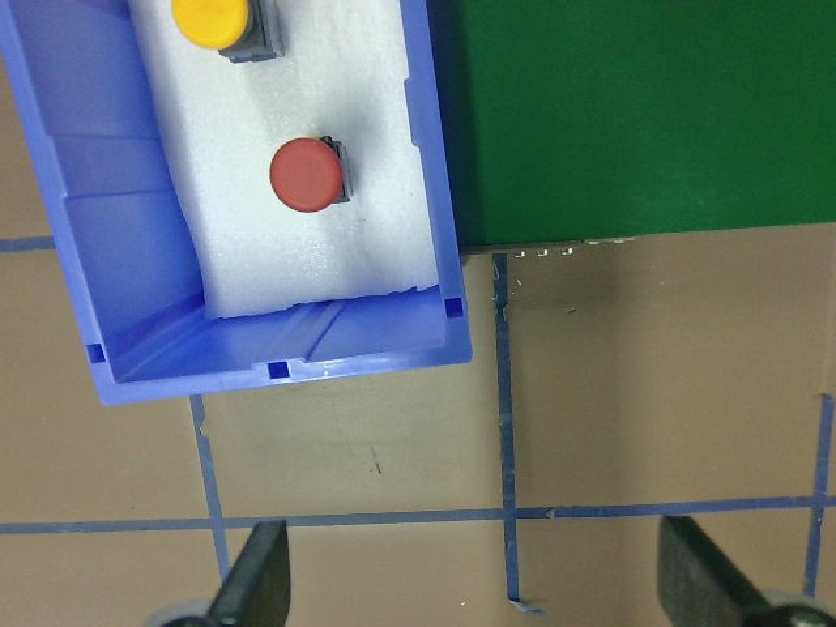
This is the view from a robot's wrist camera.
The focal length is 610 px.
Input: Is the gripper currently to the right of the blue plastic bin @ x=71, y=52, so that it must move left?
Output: yes
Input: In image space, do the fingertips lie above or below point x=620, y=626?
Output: above
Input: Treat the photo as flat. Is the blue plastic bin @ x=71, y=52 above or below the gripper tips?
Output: above
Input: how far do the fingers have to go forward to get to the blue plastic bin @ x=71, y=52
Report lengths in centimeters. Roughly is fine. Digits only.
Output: 18
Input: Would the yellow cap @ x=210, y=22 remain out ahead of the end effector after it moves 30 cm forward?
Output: no
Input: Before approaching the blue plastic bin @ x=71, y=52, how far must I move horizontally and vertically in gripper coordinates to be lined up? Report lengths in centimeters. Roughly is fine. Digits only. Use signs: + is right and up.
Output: [-20, 18]
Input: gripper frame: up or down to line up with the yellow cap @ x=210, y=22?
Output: up
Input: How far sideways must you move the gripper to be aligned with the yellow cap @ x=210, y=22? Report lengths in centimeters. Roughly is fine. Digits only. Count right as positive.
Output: -12
